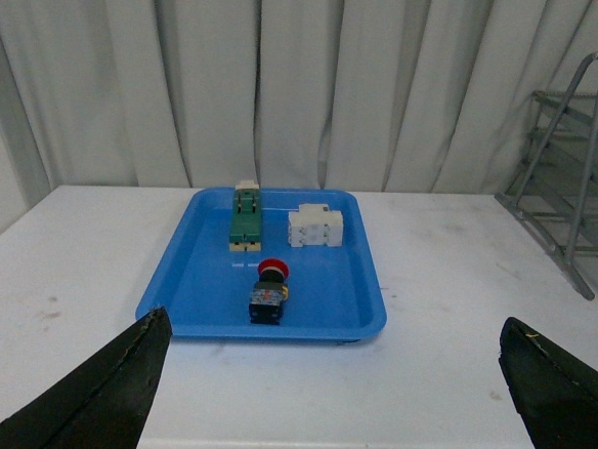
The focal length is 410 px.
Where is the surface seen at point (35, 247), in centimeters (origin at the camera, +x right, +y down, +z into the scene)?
(-38.1, 3.3, 57.8)

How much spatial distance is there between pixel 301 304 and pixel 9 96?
1.822 ft

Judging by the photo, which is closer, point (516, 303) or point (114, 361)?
point (114, 361)

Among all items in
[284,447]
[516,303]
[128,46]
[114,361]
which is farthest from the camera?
[128,46]

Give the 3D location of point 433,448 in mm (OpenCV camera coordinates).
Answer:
(114, 189, 343)

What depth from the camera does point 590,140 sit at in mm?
504

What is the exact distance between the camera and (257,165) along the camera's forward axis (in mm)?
721

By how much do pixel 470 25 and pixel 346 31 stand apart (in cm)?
18.1

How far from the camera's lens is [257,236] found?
1.884ft

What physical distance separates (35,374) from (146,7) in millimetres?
481

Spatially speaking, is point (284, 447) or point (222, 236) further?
point (222, 236)

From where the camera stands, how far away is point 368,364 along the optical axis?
418mm

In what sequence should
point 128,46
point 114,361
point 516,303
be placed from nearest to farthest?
point 114,361 → point 516,303 → point 128,46

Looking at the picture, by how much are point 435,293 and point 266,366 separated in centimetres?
23.6

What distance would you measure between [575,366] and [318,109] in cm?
60.8

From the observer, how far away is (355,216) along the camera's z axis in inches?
24.23

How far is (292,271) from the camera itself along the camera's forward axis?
21.62 inches

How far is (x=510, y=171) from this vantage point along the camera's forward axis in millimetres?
726

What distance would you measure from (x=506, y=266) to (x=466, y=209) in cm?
16.3

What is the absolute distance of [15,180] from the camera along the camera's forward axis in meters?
0.651

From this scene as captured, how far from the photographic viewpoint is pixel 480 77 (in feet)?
2.039

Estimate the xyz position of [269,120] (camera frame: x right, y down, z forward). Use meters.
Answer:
(-0.047, -0.168, 0.662)

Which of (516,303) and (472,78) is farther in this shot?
(472,78)
